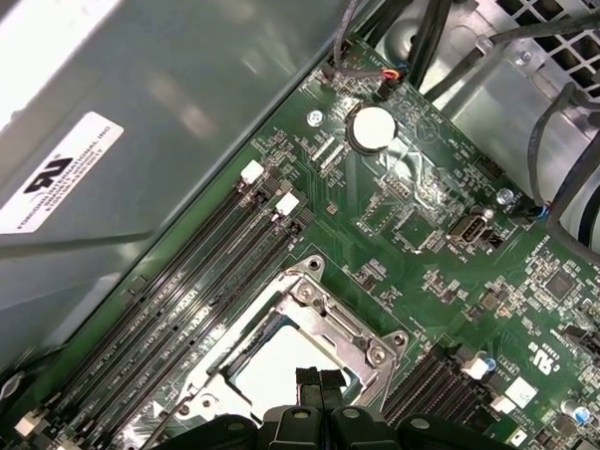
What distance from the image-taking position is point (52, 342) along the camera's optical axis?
0.18 metres

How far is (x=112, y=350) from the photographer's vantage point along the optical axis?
0.604ft

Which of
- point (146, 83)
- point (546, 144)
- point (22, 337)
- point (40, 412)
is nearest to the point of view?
point (146, 83)

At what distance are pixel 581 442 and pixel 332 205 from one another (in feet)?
0.58

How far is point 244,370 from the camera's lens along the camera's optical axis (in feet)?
0.59

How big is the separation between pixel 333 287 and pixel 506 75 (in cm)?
14.4

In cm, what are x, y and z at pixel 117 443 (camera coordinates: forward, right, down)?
(18.5, -8.8, 10.5)

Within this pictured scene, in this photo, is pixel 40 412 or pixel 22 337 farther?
pixel 40 412

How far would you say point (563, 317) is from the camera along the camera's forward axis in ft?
0.65

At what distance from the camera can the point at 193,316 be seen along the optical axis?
185 mm

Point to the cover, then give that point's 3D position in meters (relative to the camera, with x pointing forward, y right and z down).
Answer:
[338,322], at (0.185, 0.018, 0.046)

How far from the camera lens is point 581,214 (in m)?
0.21

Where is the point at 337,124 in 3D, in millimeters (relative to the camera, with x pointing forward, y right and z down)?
(190, 18, -48)

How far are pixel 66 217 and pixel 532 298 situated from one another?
0.674 feet

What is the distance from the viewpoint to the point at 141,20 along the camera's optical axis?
6.3cm

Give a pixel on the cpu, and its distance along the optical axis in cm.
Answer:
(271,364), 18.1 cm

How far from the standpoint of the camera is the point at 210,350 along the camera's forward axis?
186 millimetres

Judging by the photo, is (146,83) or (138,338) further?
(138,338)
